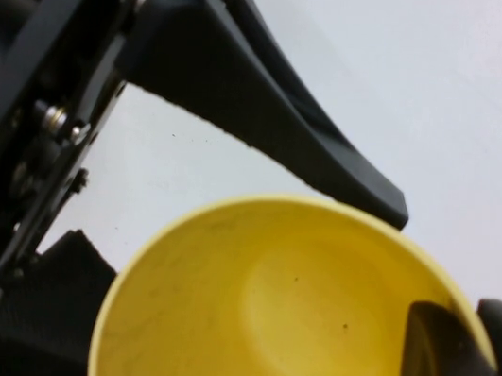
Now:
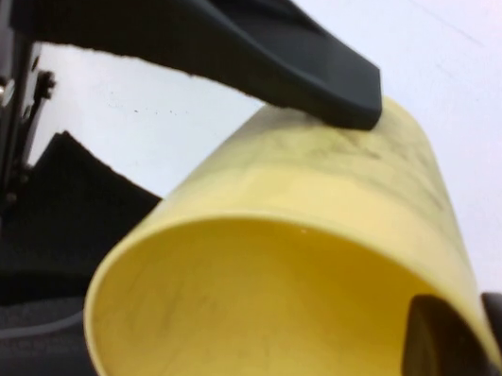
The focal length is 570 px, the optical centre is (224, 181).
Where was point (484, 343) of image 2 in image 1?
on the gripper
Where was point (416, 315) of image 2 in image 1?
on the gripper
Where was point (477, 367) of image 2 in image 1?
on the gripper
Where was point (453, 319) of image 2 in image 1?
on the gripper
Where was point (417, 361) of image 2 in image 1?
on the gripper
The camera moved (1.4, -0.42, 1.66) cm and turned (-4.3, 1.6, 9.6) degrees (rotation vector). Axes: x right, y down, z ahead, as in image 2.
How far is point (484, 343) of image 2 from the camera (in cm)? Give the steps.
Same point in image 1: it moves with the camera, so can't triangulate
Depth ≈ 9.2 cm
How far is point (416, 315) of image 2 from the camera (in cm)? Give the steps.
Same point in image 1: it moves with the camera, so can't triangulate
Depth ≈ 10.8 cm
